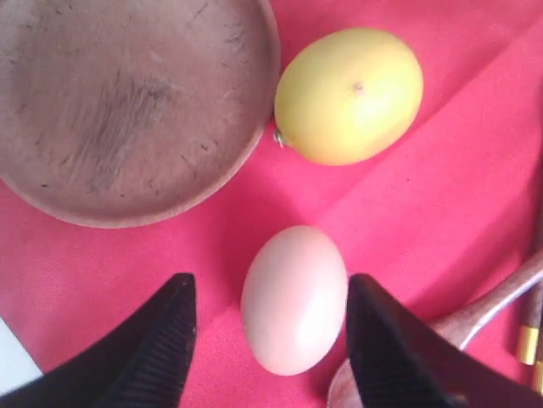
- The lemon: left or right of the hand?
- The lemon? right.
- How far do the fingertips need to slide left or right to match up with the egg? [centimetres]
- Probably 0.8 centimeters right.
- Ignoring left-right and up-down, how far ahead of the fingers along the approach axis is the lemon? [centimetres]
- Approx. 5.4 centimeters.
- How far forward until the jaws are level with the egg? [centimetres]
- Close to 2.9 centimeters.
- How big a vertical shift, in the end effector's frame, aims the gripper at the lemon? [centimetres]
- 5.2 centimeters up.
